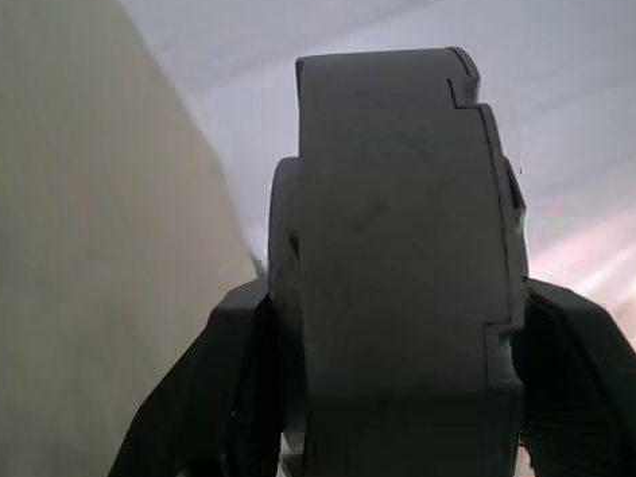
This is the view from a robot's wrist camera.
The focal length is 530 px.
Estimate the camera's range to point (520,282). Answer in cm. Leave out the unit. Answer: 7.5
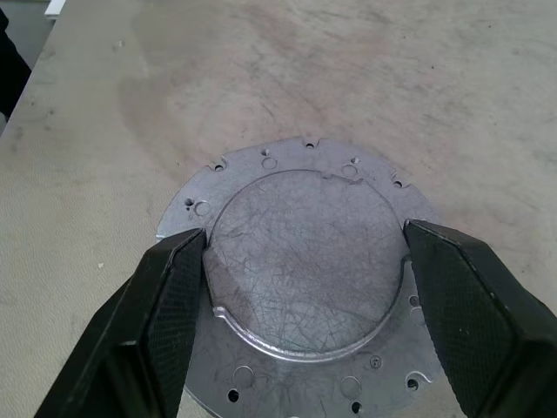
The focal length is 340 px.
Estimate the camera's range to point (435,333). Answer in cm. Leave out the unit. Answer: 8.3
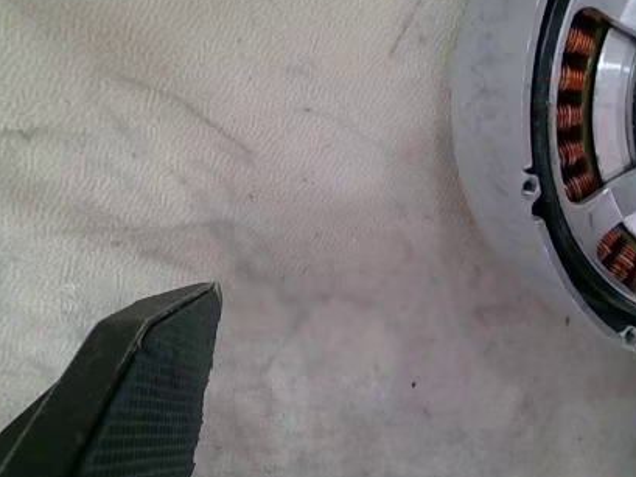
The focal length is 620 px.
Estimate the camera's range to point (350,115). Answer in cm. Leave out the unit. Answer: 11.4
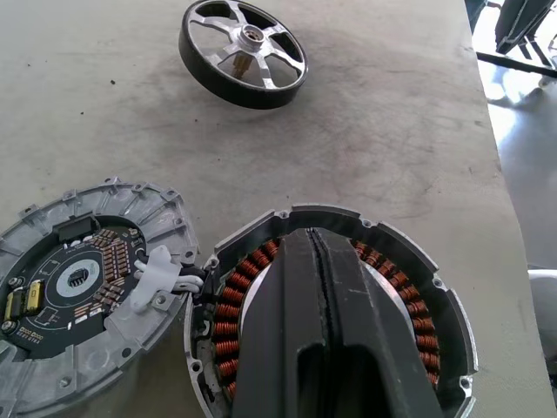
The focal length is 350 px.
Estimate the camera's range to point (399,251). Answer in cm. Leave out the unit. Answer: 13.2
